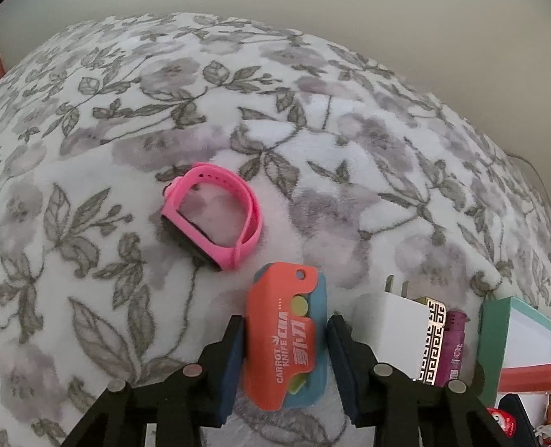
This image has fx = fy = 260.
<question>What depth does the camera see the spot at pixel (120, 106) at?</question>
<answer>The camera is 183 millimeters from the spot at pixel (120, 106).</answer>
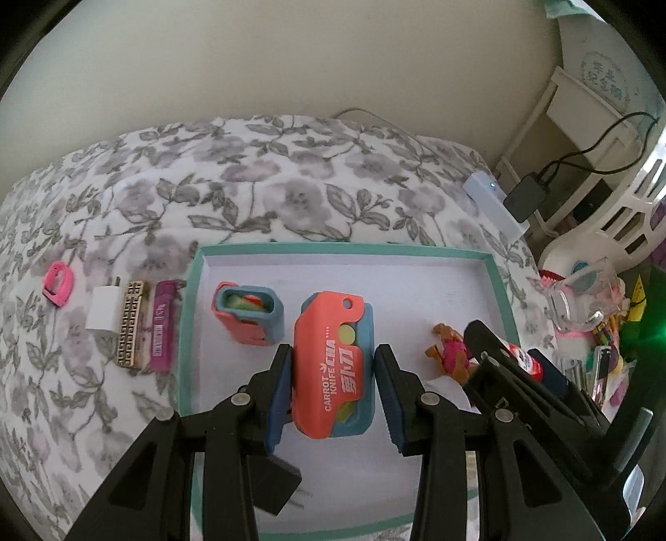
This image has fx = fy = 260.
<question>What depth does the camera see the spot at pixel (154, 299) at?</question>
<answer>The camera is 198 millimeters from the spot at pixel (154, 299).</answer>
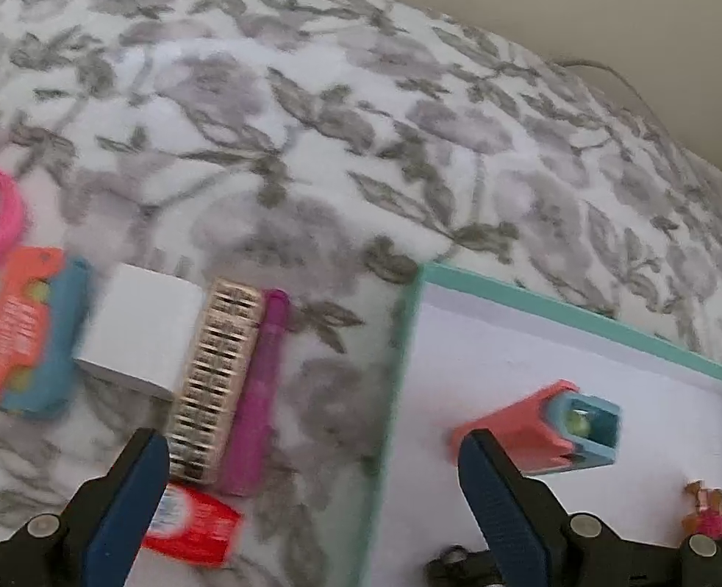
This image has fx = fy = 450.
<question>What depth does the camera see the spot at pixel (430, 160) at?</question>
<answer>The camera is 250 millimeters from the spot at pixel (430, 160).</answer>
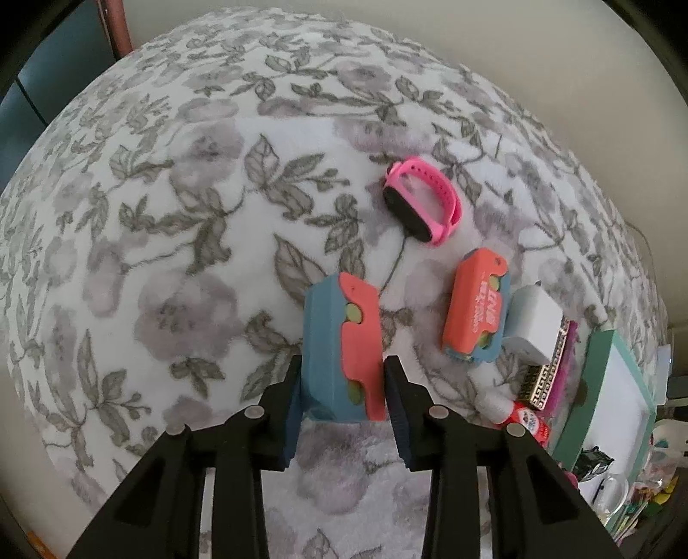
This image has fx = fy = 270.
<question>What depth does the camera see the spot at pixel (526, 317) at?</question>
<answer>The camera is 141 millimeters from the spot at pixel (526, 317).</answer>
